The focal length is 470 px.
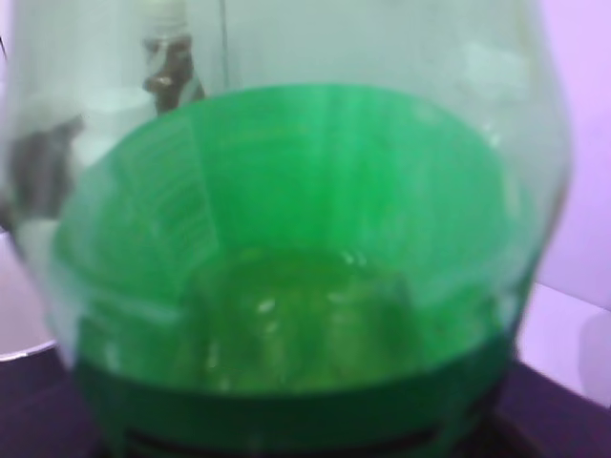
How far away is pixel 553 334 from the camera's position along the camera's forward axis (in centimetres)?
29.8

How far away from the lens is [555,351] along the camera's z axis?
11.31 inches
